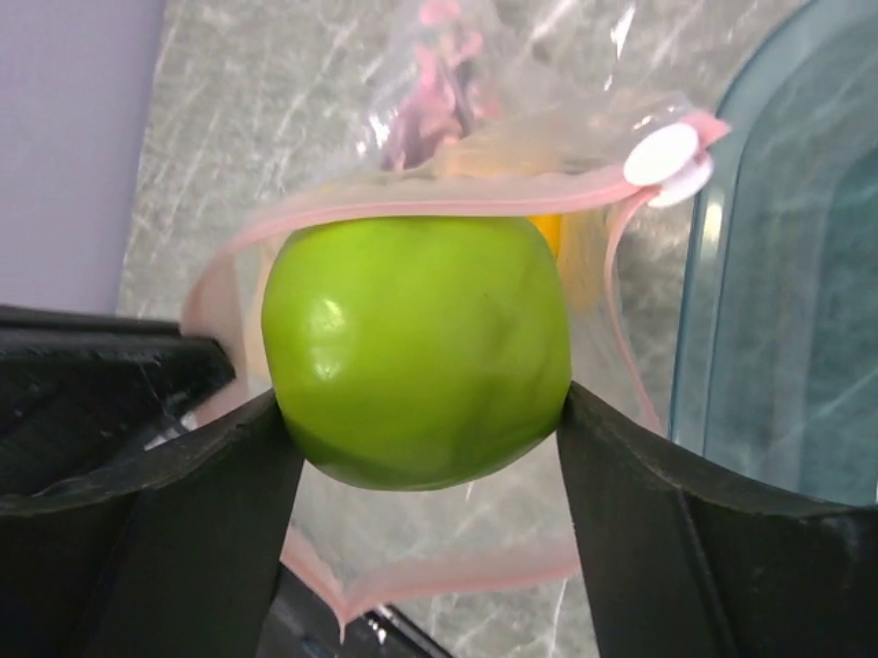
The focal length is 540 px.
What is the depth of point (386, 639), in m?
0.409
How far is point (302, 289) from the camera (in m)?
0.110
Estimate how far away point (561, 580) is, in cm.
33.0
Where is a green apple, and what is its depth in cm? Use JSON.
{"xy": [416, 332], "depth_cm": 10.6}
